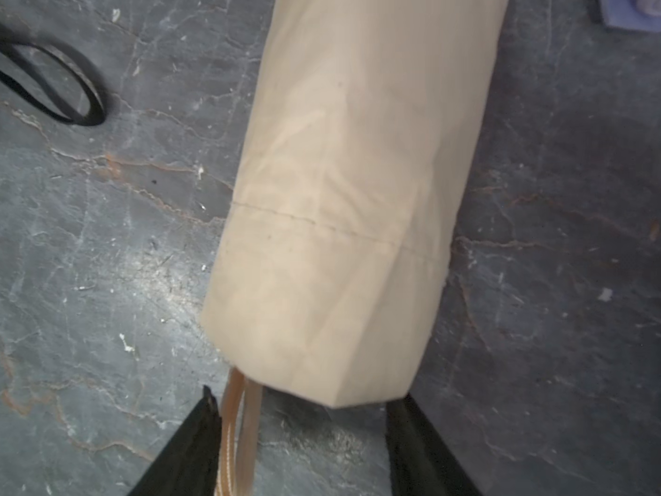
the beige sleeve at <342, 212> depth	7 cm
the spot at <398, 429> distance to camera	8 cm
range to the spot at <380, 193>	7 cm
camera-nearest of the spot at <547, 51> and the spot at <330, 99>	The spot at <330, 99>
depth of the spot at <212, 222>	12 cm
farther from viewpoint the spot at <74, 367> vs the spot at <414, 408>	The spot at <74, 367>
the spot at <547, 51>–the spot at <398, 429> distance	13 cm
